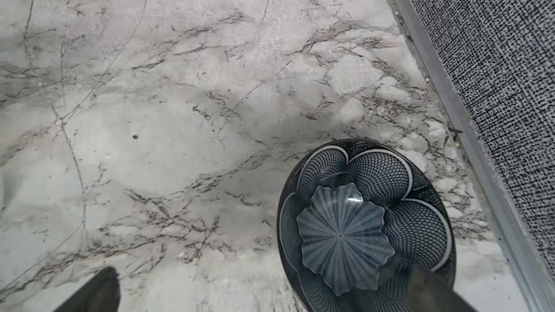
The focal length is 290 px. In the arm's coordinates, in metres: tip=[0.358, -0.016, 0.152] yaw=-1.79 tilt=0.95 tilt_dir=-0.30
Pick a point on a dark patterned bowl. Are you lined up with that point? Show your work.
Dark patterned bowl: at (363, 219)
Spot straight below the gripper: (245, 285)
Gap right in the picture: about 0.088 m
Gap up in the picture: about 0.042 m
Picture right, in the arm's axes = (cos(yaw), sin(yaw)) = (cos(-1.79), sin(-1.79)) = (-0.217, -0.976)
Picture up, in the arm's axes = (-sin(yaw), cos(yaw)) = (0.976, -0.217)
Move = gap right * picture right + gap up * picture up = 0.088 * (-0.217, -0.976) + 0.042 * (0.976, -0.217) = (0.022, -0.095) m
Target = tip + move = (0.358, -0.016) + (0.022, -0.095) = (0.380, -0.111) m
Length of the move = sqrt(0.022^2 + (-0.095)^2) = 0.098 m
Lined up (within 0.02 m)? 0.098 >= 0.02, so no
